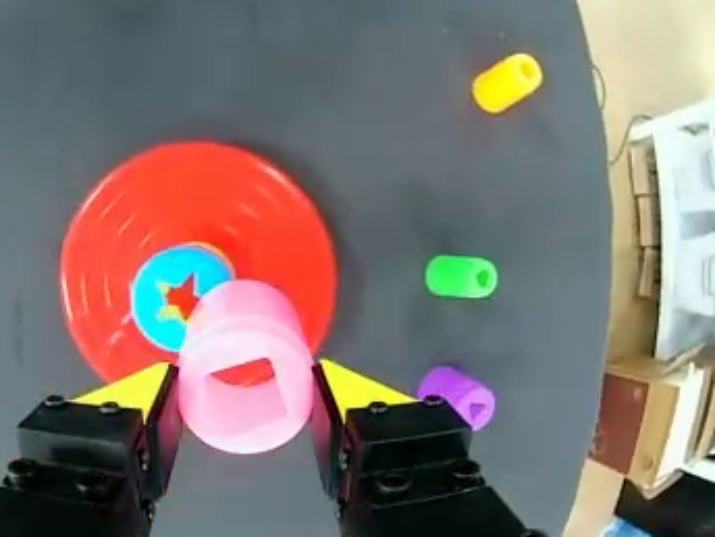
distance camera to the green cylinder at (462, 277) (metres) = 0.273
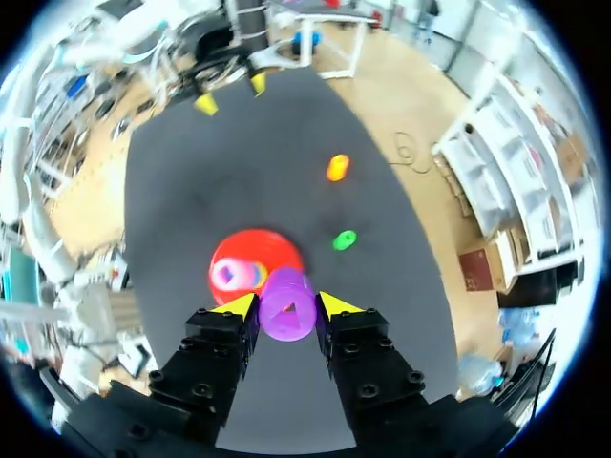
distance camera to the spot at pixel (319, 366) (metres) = 0.317
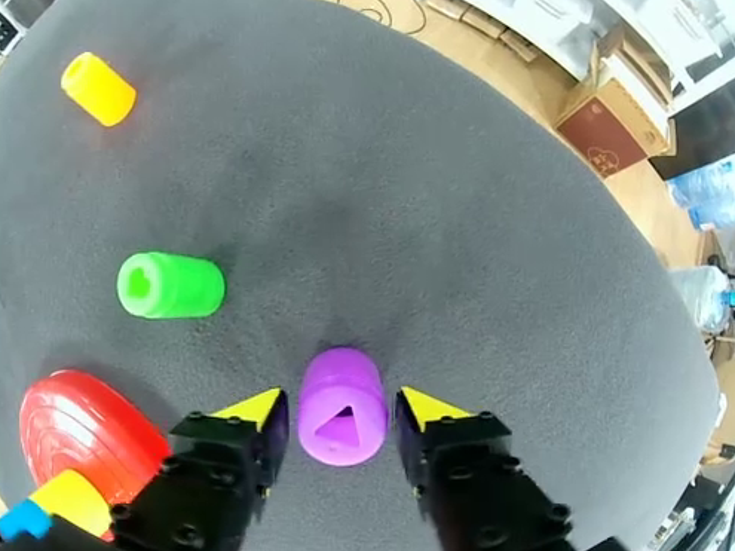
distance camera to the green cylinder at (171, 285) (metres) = 0.101
